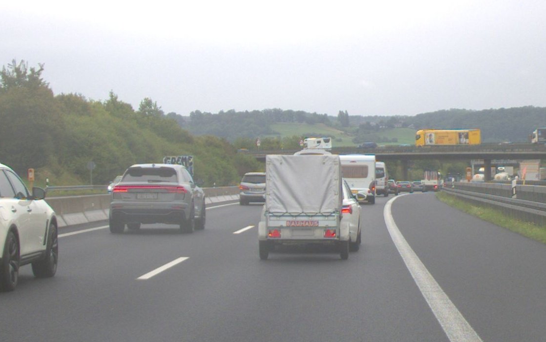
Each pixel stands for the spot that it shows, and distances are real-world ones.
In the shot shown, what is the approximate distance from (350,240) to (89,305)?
9.45 meters

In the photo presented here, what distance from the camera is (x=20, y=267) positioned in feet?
67.9

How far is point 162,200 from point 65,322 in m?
23.6

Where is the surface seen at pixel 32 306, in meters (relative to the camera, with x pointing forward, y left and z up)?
(18.74, 2.67, -1.49)

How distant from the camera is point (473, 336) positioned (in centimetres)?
1544

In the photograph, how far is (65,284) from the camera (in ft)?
72.6

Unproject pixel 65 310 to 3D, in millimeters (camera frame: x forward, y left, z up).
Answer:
(17936, 2195, -1473)

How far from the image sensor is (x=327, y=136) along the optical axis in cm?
2790

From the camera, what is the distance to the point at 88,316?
1761 centimetres

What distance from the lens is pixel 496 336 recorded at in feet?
50.7

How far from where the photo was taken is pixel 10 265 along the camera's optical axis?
66.1ft

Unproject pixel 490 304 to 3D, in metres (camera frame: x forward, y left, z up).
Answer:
(19.19, -2.49, -1.52)

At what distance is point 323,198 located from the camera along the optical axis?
2779 cm

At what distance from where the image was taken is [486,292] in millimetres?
20937

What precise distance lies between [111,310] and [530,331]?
4896 millimetres
